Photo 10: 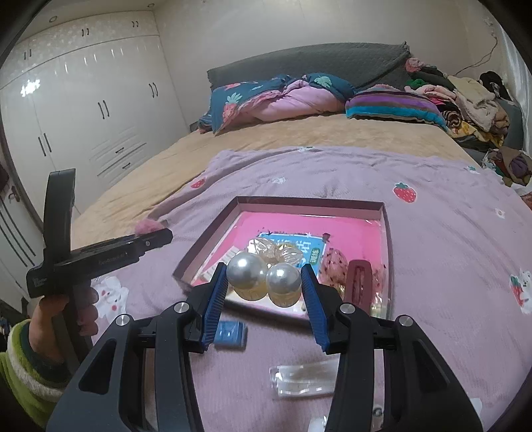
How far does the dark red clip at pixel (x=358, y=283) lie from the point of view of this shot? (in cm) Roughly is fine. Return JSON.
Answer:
{"estimate_cm": 22}
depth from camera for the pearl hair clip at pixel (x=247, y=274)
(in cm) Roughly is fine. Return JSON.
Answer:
{"estimate_cm": 11}
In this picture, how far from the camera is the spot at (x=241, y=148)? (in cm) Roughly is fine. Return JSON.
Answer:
{"estimate_cm": 89}
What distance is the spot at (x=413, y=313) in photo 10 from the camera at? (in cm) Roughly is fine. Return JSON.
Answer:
{"estimate_cm": 19}
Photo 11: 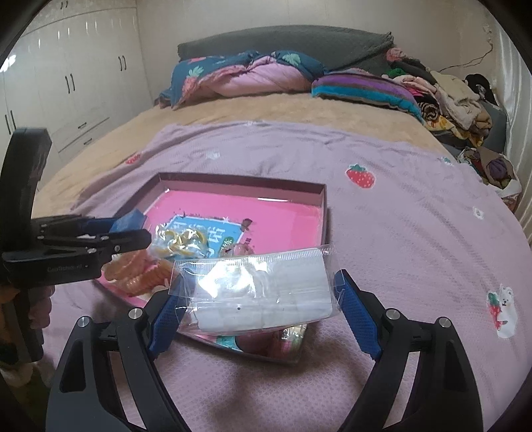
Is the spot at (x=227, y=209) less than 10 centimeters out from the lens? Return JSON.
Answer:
{"estimate": false}
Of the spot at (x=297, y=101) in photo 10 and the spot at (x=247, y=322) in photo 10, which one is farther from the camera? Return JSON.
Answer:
{"estimate": "spot at (x=297, y=101) in photo 10"}
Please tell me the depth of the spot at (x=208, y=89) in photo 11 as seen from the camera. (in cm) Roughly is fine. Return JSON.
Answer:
{"estimate_cm": 105}
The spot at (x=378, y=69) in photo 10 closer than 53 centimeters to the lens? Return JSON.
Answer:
{"estimate": false}
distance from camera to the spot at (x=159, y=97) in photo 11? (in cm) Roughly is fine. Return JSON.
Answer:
{"estimate_cm": 124}
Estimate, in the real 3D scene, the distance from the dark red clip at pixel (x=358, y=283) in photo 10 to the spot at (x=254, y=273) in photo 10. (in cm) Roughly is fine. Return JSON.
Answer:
{"estimate_cm": 17}
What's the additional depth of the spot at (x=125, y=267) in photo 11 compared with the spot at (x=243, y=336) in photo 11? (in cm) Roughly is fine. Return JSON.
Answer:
{"estimate_cm": 6}
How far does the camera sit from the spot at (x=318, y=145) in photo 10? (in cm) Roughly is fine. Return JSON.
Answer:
{"estimate_cm": 71}
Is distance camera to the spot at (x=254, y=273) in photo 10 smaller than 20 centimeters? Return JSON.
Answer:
{"estimate": true}
